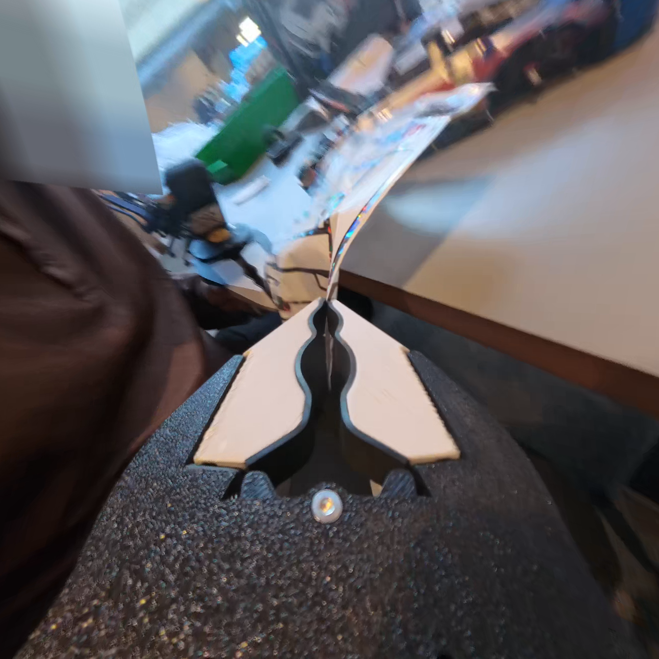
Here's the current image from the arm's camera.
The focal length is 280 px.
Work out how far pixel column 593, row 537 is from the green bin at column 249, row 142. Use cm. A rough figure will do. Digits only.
90
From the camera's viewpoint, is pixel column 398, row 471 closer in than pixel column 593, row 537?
yep
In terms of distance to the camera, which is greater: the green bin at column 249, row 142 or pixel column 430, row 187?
green bin at column 249, row 142
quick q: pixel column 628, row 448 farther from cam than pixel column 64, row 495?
yep
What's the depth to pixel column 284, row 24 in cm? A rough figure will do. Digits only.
69
